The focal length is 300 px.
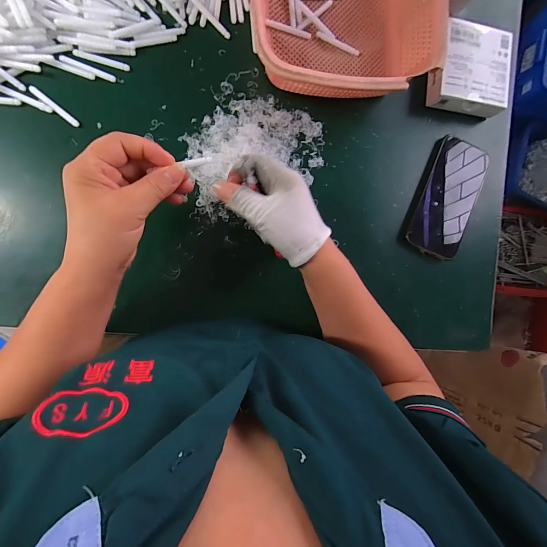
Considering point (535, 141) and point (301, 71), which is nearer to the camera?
point (301, 71)

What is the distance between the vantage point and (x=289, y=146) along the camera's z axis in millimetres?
373

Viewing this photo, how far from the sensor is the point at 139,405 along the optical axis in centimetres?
18.6

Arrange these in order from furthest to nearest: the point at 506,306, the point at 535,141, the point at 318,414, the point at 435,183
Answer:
1. the point at 506,306
2. the point at 535,141
3. the point at 435,183
4. the point at 318,414

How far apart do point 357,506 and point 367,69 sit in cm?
44.8

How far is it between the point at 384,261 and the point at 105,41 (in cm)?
42.1

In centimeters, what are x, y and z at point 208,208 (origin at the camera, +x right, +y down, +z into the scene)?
(-7.9, -7.9, 36.0)

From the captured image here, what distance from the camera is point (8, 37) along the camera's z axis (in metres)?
0.307

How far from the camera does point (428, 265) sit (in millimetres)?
412

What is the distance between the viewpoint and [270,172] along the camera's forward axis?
28.0 cm

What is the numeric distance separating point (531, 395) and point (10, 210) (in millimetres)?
964

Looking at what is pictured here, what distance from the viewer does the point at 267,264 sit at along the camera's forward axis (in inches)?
14.59

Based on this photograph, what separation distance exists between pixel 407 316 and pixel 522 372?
0.492 metres

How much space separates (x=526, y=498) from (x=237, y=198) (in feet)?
0.951

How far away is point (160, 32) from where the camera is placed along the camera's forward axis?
0.346 metres

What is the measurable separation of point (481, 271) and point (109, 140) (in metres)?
0.475

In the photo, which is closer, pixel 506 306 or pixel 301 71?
pixel 301 71

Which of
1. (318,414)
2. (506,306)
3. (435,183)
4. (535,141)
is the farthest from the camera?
(506,306)

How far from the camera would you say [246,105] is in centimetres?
36.3

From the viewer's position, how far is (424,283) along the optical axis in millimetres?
413

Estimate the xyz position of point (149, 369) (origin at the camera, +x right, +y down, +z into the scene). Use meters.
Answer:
(-0.088, 0.068, 0.211)

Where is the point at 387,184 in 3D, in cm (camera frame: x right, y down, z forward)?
(15.3, -12.0, 40.0)

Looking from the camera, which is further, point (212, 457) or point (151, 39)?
point (151, 39)
